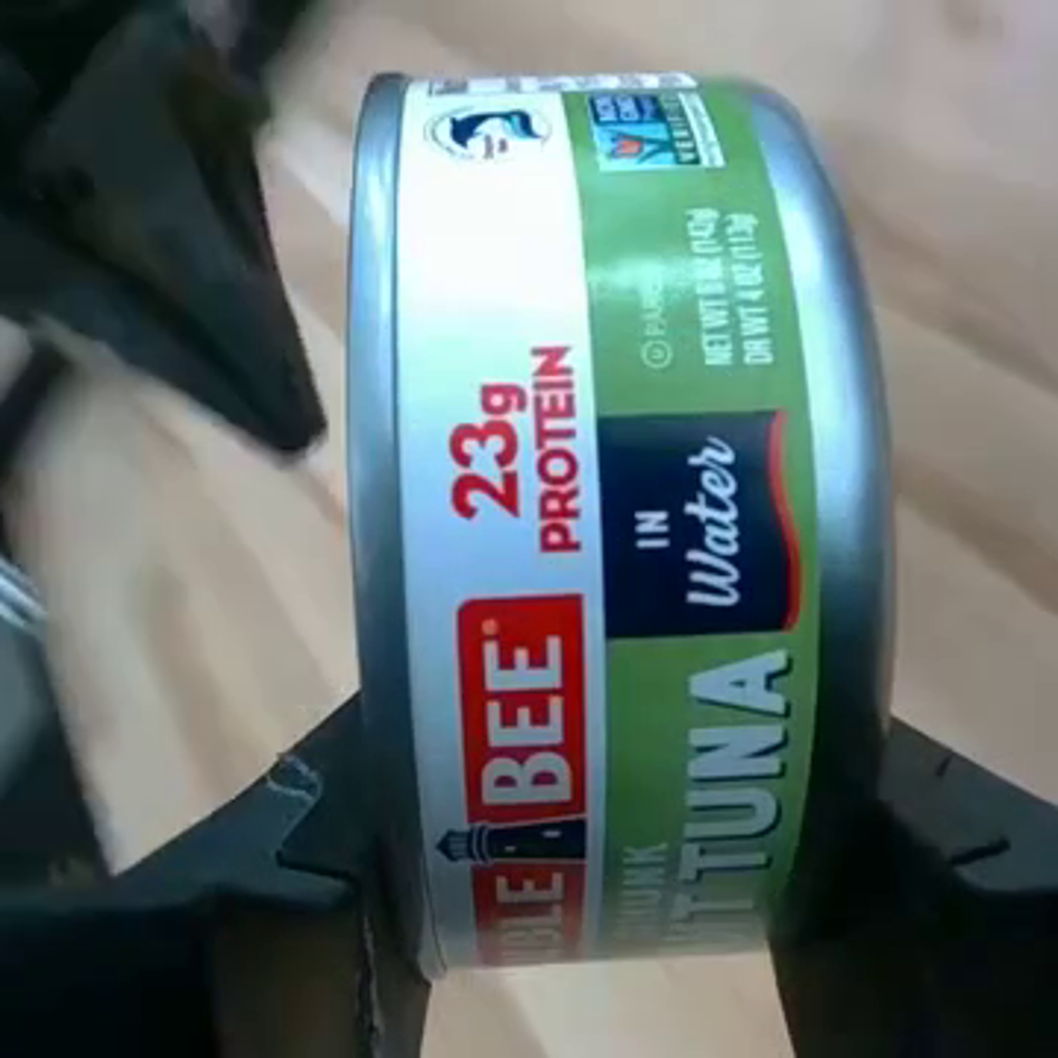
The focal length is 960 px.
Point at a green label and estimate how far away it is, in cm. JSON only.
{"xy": [703, 412], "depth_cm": 5.9}
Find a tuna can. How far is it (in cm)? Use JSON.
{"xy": [618, 436], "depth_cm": 5.9}
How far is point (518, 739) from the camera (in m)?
0.061
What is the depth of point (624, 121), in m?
0.068
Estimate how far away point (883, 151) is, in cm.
28.7
